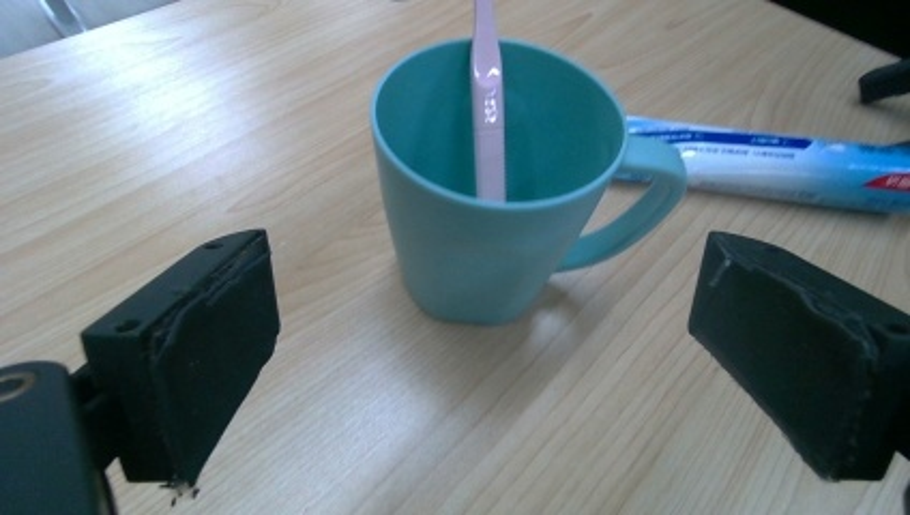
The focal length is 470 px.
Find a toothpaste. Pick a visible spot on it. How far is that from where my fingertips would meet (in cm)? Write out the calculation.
Where the fingertips would meet: at (496, 266), depth ≈ 11.2 cm
Toothpaste: at (795, 168), depth ≈ 26.1 cm
Forward = object depth - fingertip depth = 26.1 - 11.2 = 14.9 cm
Right of the fingertips ≈ 18.2 cm
Down from the fingertips ≈ -5.3 cm
Distance = √(forward² + right² + down²) = √(14.9² + 18.2² + (-5.3)²) = 24.1 cm
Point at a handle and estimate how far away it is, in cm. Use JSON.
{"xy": [653, 159], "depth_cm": 16.5}
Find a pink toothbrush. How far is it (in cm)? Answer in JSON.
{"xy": [488, 104], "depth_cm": 17.9}
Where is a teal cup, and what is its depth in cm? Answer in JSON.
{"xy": [481, 249], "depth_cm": 15.6}
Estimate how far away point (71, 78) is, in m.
0.30
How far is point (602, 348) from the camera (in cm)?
22.2
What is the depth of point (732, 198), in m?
0.28
